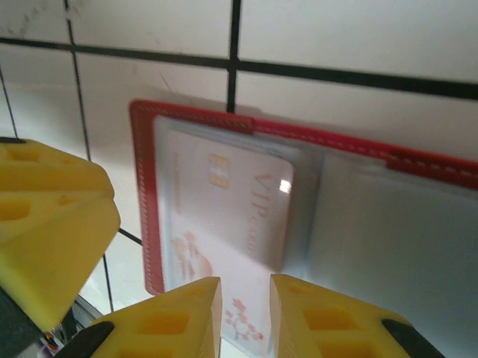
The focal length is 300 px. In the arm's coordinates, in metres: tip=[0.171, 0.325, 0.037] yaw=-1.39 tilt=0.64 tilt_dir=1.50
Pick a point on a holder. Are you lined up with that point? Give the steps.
Holder: pixel (142, 186)
Spot straight below the gripper: (270, 266)
Gap right in the image ≈ -0.072 m
Gap up in the image ≈ 0.017 m
Image right, in the arm's axes = (cos(yaw), sin(yaw)) = (cos(-1.39), sin(-1.39)) = (0.180, -0.984)
Image up, in the arm's axes = (-sin(yaw), cos(yaw)) = (0.984, 0.180)
Move = gap right × image right + gap up × image up = -0.072 × (0.180, -0.984) + 0.017 × (0.984, 0.180) = (0.004, 0.074) m
Goal = tip + move = (0.171, 0.325) + (0.004, 0.074) = (0.175, 0.399) m
Distance to move = √(0.004² + 0.074²) = 0.074 m
Lined up (within 0.02 m)? 0.074 ≥ 0.02, so no
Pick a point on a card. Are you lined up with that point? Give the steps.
Card: pixel (224, 201)
Spot straight below the gripper: (270, 266)
Gap right in the image ≈ -0.019 m
Gap up in the image ≈ 0.022 m
Image right, in the arm's axes = (cos(yaw), sin(yaw)) = (cos(-1.39), sin(-1.39)) = (0.180, -0.984)
Image up, in the arm's axes = (-sin(yaw), cos(yaw)) = (0.984, 0.180)
Move = gap right × image right + gap up × image up = -0.019 × (0.180, -0.984) + 0.022 × (0.984, 0.180) = (0.018, 0.023) m
Goal = tip + move = (0.171, 0.325) + (0.018, 0.023) = (0.189, 0.348) m
Distance to move = √(0.018² + 0.023²) = 0.029 m
Lined up (within 0.02 m)? 0.029 ≥ 0.02, so no
